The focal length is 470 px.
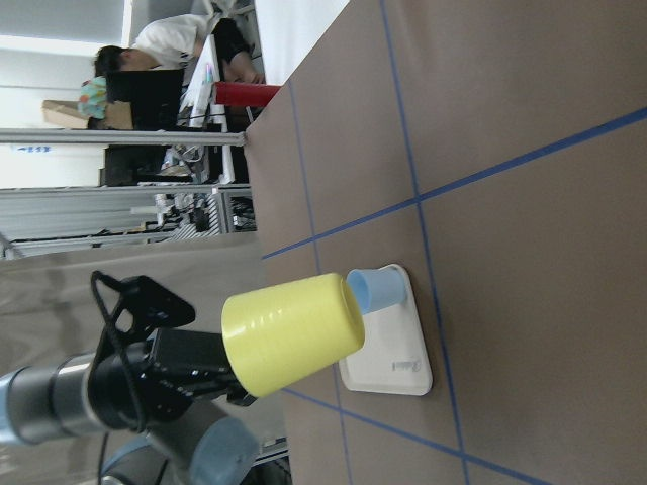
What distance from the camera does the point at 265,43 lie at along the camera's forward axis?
1518 mm

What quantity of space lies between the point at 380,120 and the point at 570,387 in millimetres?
504

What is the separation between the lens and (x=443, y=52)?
2.163ft

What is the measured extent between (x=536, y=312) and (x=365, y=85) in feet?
1.63

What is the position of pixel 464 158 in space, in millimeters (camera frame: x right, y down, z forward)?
(192, -114, 643)

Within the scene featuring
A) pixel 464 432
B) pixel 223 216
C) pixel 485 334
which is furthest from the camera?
pixel 223 216

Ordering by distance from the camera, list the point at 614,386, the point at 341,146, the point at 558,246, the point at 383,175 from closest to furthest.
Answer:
the point at 614,386
the point at 558,246
the point at 383,175
the point at 341,146

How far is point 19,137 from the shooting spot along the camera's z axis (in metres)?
1.21

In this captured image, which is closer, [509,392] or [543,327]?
[543,327]

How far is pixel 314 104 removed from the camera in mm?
1031

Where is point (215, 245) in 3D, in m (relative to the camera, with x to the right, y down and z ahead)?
(-0.462, 0.017, 1.985)

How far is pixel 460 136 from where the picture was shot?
64.7 centimetres

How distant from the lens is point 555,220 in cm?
52.7

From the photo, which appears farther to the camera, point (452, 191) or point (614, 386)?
point (452, 191)

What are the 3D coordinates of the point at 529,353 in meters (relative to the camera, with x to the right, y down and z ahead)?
(0.251, 0.138, 0.575)

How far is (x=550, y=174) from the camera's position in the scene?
1.727 ft

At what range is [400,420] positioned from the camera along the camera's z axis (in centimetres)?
84.4

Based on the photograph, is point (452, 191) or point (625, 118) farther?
point (452, 191)

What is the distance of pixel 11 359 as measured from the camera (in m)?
1.64

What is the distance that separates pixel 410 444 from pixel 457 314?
287mm

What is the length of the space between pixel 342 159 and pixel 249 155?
599mm

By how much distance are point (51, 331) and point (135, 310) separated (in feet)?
4.96

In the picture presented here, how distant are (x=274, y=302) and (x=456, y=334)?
0.40 meters
